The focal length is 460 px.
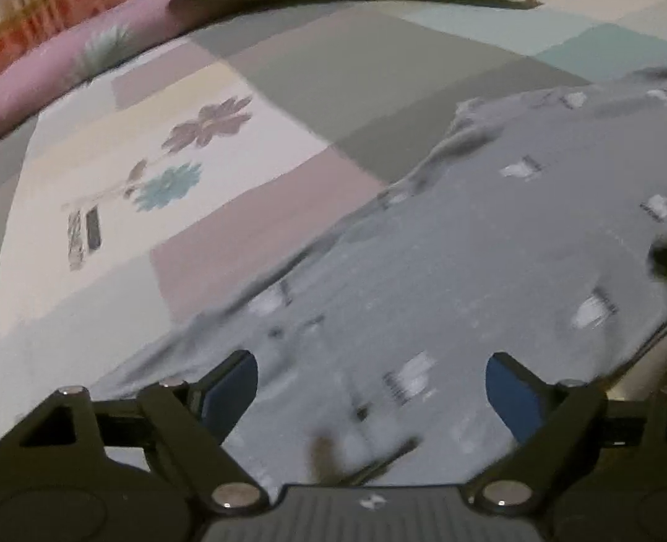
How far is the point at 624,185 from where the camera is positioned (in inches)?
10.22

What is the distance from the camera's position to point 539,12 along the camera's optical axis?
1.697 ft

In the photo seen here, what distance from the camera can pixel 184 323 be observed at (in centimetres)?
26.7

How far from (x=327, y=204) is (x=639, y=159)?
233 millimetres

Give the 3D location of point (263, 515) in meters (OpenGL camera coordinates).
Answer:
(-0.011, -0.035, -0.060)

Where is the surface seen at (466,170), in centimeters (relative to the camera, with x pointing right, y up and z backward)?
(9.2, 6.9, -30.4)

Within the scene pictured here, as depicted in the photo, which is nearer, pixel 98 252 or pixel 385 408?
pixel 385 408

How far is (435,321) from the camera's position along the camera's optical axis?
0.23m

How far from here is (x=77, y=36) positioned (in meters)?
0.79

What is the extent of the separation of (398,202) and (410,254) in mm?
47

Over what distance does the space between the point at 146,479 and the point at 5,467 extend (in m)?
0.03

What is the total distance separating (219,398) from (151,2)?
38.98 inches

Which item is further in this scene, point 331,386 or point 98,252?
point 98,252

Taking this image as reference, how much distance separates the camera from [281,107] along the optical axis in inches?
18.00

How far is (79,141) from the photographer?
56.5cm

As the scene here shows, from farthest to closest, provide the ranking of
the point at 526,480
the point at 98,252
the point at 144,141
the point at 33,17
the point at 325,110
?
the point at 33,17 > the point at 144,141 > the point at 325,110 > the point at 98,252 > the point at 526,480

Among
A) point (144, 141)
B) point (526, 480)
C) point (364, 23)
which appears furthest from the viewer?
point (364, 23)

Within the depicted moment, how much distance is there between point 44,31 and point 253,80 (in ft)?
6.96

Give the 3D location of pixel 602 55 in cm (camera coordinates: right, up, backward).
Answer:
(28.8, 23.3, -39.8)

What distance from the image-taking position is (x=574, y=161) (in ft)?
0.94

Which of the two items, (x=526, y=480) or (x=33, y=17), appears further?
(x=33, y=17)

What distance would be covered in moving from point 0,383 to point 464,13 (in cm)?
68.5

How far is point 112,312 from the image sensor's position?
302mm
